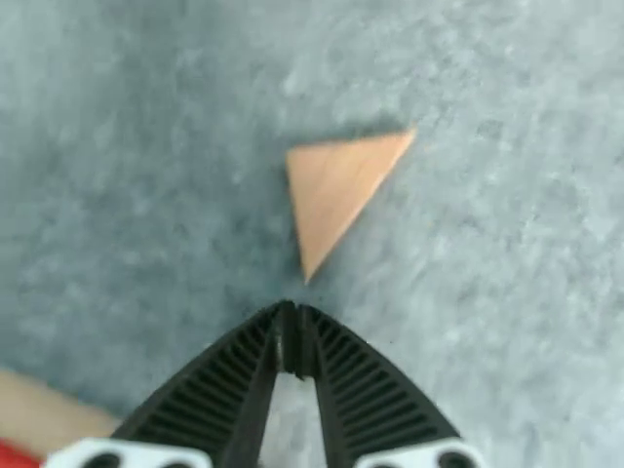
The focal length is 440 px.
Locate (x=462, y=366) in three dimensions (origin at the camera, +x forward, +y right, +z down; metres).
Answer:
(0.122, 0.039, 0.037)

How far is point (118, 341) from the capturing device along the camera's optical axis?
11.8 cm

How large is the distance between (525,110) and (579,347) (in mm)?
68

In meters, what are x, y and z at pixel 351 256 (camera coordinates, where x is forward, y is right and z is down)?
(0.122, 0.008, 0.006)

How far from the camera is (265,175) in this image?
4.77 inches

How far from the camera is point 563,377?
123 millimetres

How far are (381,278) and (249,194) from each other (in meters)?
0.04

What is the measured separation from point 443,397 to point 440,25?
10.4 centimetres

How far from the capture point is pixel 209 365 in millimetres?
96

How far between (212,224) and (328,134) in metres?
0.04

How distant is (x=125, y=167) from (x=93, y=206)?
0.01 metres

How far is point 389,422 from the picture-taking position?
0.276 ft

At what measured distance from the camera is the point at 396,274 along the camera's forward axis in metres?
0.12

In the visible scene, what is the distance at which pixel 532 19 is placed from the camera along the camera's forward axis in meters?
0.13

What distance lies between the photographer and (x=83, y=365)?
11.8 centimetres

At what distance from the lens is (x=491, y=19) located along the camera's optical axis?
0.413ft

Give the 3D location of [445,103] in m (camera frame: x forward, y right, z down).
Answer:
(0.124, 0.034, -0.037)

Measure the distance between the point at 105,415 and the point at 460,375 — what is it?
0.10 metres
